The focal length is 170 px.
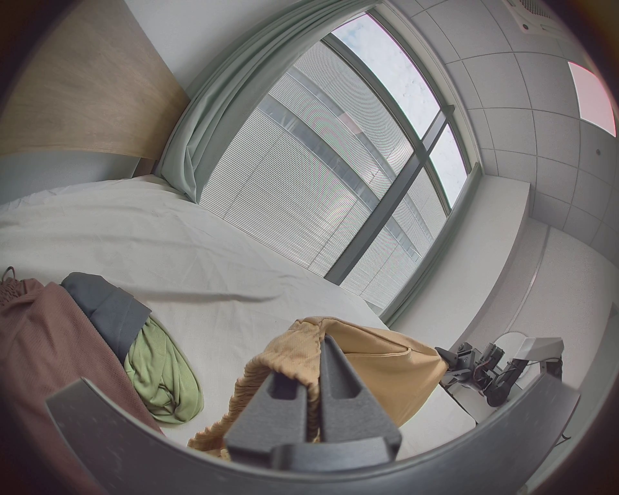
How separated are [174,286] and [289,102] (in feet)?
3.994

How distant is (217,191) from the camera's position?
940 millimetres

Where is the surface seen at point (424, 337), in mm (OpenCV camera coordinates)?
(1316, 1027, 1518)

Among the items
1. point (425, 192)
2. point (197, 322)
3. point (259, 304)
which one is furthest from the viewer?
point (425, 192)

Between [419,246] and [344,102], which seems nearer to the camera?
[344,102]

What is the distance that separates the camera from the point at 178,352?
0.186 meters

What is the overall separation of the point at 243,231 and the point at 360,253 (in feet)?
3.254

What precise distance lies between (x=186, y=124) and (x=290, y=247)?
1.043 meters

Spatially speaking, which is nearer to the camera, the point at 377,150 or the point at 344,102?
the point at 344,102

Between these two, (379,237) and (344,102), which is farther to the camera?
(379,237)

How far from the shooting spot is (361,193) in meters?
1.376

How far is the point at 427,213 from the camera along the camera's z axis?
5.503 ft

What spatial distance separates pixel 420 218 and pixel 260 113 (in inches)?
71.69

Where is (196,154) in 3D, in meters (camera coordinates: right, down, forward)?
(-0.610, -0.508, 0.725)

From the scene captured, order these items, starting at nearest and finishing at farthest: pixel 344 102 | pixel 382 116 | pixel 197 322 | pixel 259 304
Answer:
pixel 197 322 < pixel 259 304 < pixel 344 102 < pixel 382 116

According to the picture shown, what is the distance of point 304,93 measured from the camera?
898 mm

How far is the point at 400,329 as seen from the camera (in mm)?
1769

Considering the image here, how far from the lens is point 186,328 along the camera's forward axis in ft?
0.818

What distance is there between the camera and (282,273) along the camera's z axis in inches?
33.81

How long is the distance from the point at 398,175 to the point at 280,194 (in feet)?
3.911

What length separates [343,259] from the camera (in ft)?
4.986

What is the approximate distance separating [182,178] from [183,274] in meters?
0.662

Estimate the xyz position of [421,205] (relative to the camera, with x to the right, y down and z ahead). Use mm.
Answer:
(1245, -465, 1600)
